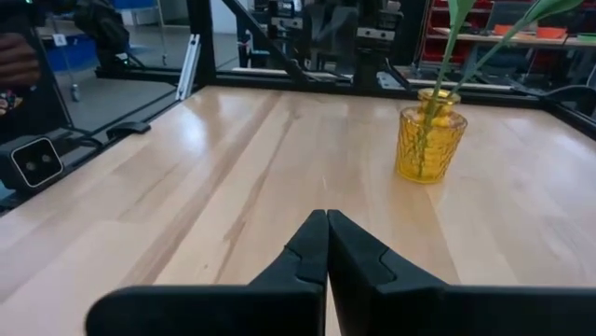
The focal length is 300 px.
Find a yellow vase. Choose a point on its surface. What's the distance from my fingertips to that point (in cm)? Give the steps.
Where the fingertips would meet: pixel (328, 220), depth ~ 10.9 cm
Yellow vase: pixel (426, 139), depth ~ 33.4 cm
Forward = object depth - fingertip depth = 33.4 - 10.9 = 22.5 cm
Right of the fingertips ~ 13.2 cm
Down from the fingertips ~ -5.2 cm
Total distance = sqrt(forward**2 + right**2 + down**2) = sqrt(22.5**2 + 13.2**2 + (-5.2)**2) = 26.6 cm
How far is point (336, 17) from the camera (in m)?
0.378
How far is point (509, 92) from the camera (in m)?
0.637
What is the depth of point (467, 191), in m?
0.347
